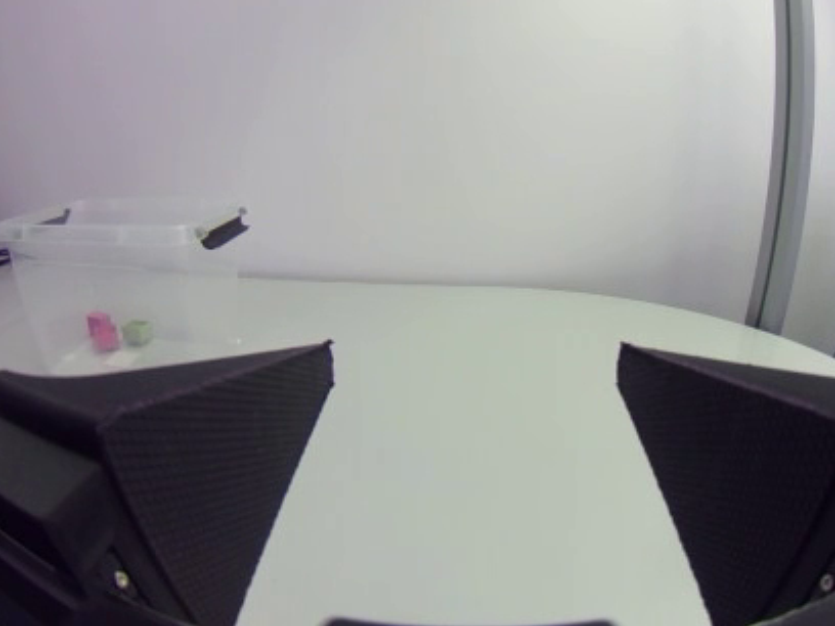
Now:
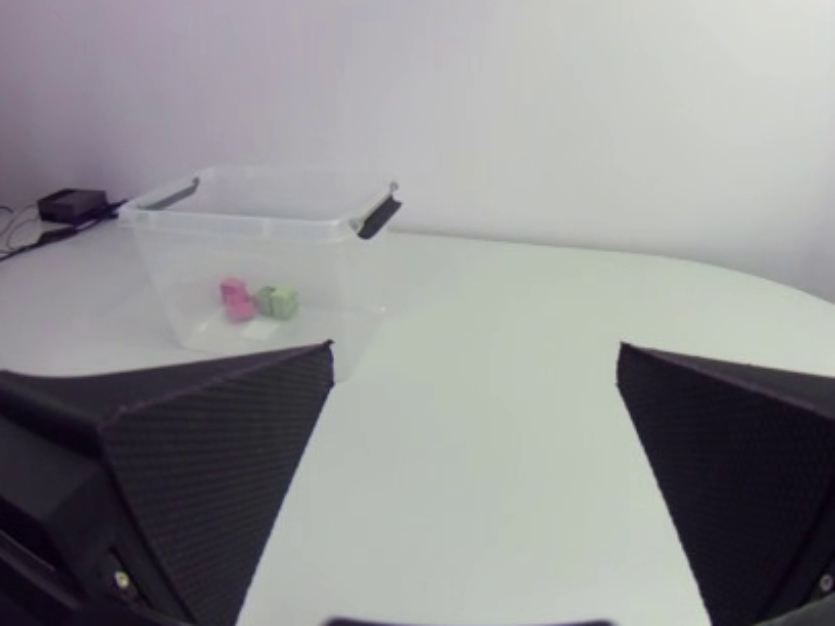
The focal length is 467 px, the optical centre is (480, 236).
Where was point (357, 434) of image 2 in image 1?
hidden
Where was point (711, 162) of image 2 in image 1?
[557, 187]
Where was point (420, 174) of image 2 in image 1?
[276, 216]
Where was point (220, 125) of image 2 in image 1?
[92, 171]
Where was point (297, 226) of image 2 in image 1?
[147, 231]
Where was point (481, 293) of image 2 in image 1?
[334, 322]
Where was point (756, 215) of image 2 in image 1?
[608, 235]
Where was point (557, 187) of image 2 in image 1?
[407, 221]
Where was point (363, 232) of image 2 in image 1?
[207, 241]
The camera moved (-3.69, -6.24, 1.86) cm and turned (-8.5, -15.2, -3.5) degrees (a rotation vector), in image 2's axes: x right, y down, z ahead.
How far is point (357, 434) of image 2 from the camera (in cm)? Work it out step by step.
Same point in image 1: hidden, so can't triangulate
Estimated depth ≈ 37.7 cm
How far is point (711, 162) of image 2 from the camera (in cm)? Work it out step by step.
Same point in image 1: (557, 187)
Lens distortion: too large to triangulate
Estimated depth ≈ 70.4 cm
